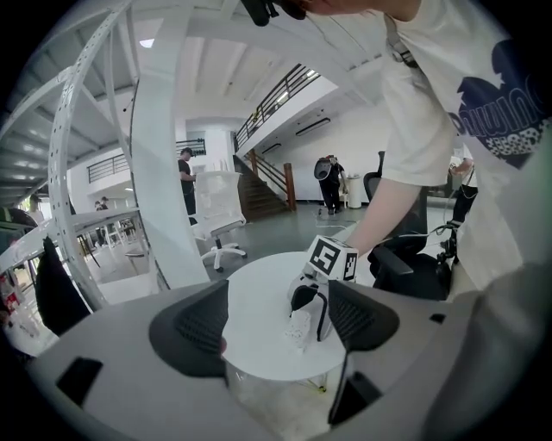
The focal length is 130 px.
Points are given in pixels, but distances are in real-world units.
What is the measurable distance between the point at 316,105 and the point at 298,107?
40.3 cm

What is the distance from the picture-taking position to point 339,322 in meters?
0.07

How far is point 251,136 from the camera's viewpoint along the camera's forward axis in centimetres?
436.1

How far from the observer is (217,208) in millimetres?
1097

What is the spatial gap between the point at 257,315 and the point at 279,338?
95 mm

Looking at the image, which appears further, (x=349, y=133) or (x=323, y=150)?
(x=323, y=150)

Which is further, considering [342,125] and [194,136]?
[194,136]

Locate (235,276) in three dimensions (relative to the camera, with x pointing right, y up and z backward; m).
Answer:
(-0.176, -0.235, -0.495)

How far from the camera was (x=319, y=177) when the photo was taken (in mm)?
2146

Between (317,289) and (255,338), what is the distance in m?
0.20

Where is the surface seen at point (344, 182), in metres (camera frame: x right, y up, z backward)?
(1.382, 0.766, -2.470)

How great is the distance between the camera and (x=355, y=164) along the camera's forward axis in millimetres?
2662

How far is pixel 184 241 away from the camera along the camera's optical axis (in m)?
0.61

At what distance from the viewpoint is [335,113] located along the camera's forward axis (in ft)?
8.44

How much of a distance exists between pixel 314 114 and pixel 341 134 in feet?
3.18

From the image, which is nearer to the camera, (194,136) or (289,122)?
(289,122)

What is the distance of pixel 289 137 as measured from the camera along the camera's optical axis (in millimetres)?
4107
